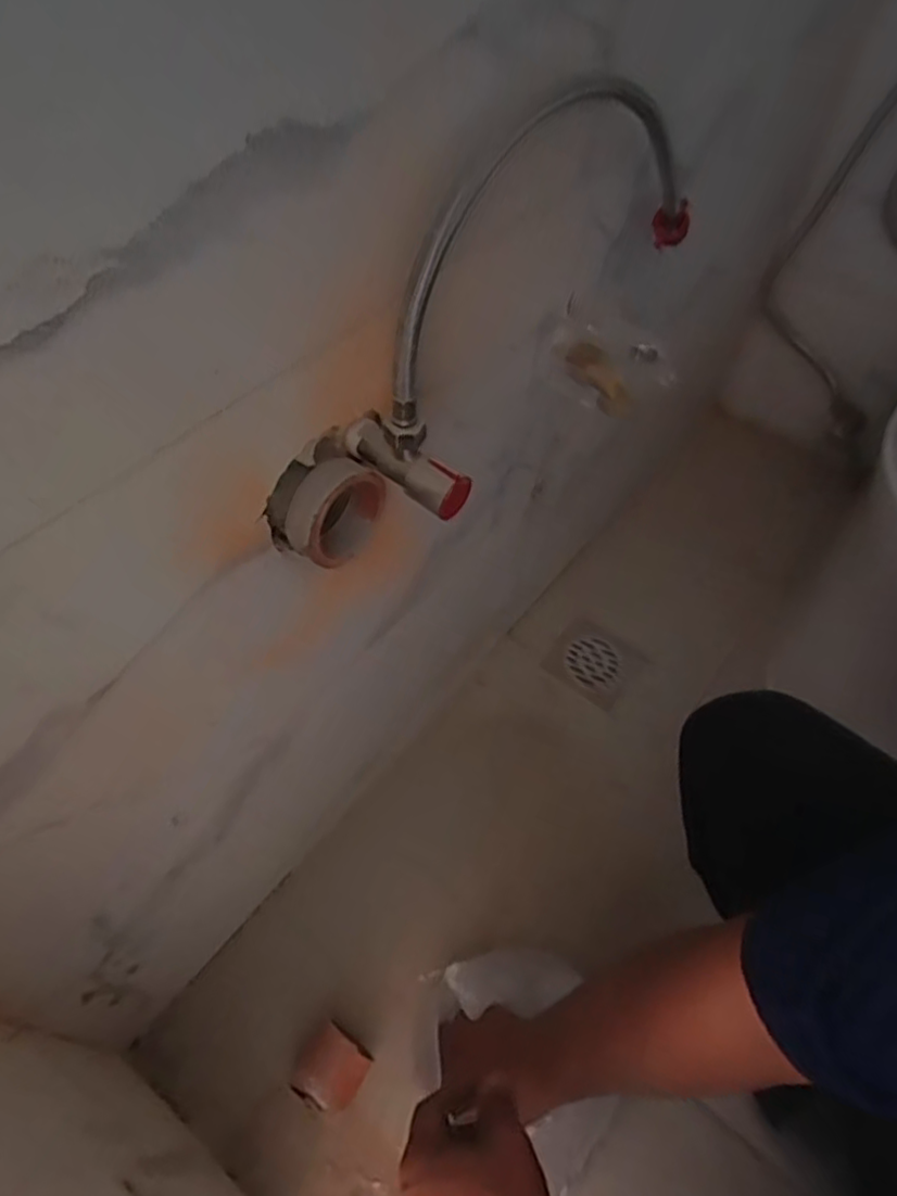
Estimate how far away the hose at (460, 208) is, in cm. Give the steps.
Opposite edges: (643, 90), (394, 436)
Physical size: about 25.8 cm
Size in the image = sqrt((643 - 394)^2 + (436 - 90)^2) = 426 px
Focal length: about 720 px
Distance = focal length * physical size / size in the image = 720 * 25.8 / 426 = 43.6 cm
